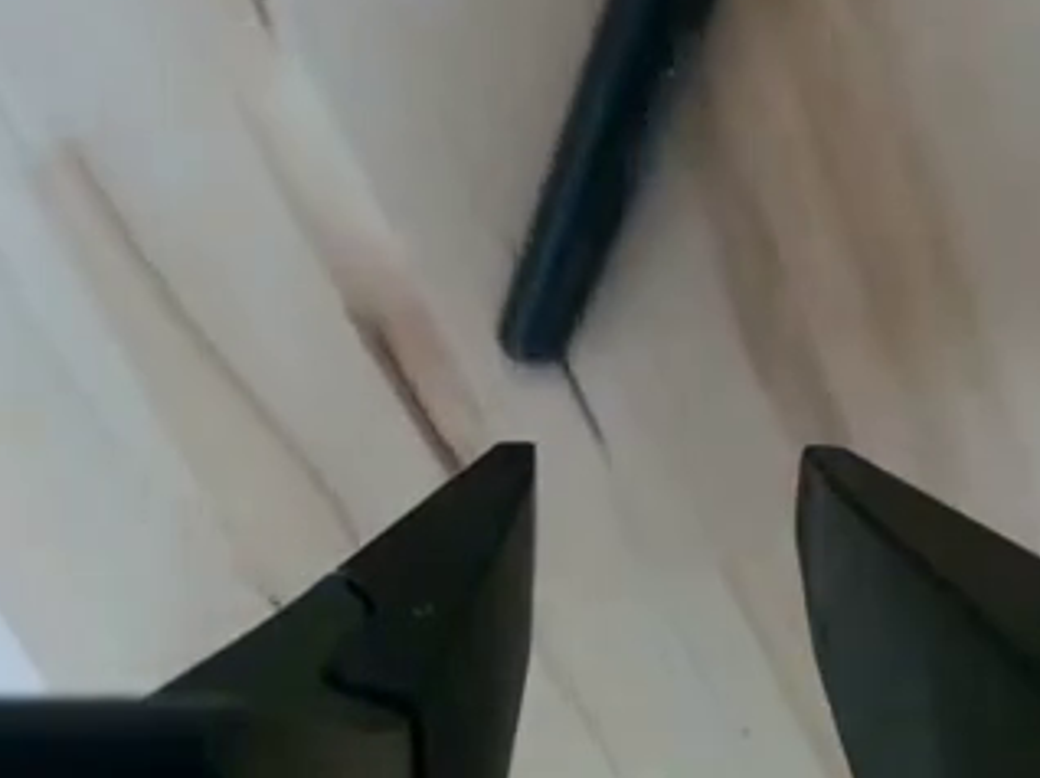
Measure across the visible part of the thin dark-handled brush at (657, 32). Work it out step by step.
Real span: about 1.1 cm
Endpoints: (604, 11), (692, 46)
Span in the image = sqrt((692 - 604)^2 + (46 - 11)^2) = 95 px
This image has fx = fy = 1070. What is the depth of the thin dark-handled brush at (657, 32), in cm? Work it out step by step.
Depth = focal length * real span / span in the image = 1070 * 1.1 / 95 = 12.4 cm
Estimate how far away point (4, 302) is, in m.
0.15
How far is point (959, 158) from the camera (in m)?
0.12
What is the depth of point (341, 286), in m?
0.14
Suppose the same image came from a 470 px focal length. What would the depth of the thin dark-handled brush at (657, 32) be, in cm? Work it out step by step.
Depth = focal length * real span / span in the image = 470 * 1.1 / 95 = 5.4 cm
